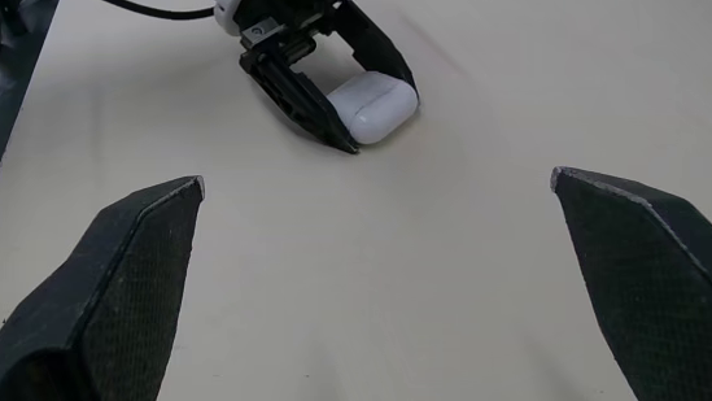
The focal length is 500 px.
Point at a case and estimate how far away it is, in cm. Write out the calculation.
Pixel: (376, 104)
Edge pixels: (343, 124), (405, 83)
Apparent size = √((405 - 343)² + (124 - 83)²) = 74 px
Real size ≈ 4.9 cm
Distance = focal length · real size / apparent size = 500 · 4.9 / 74 = 33.1 cm
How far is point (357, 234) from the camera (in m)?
0.27
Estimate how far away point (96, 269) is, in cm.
6.4
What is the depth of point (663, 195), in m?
0.08
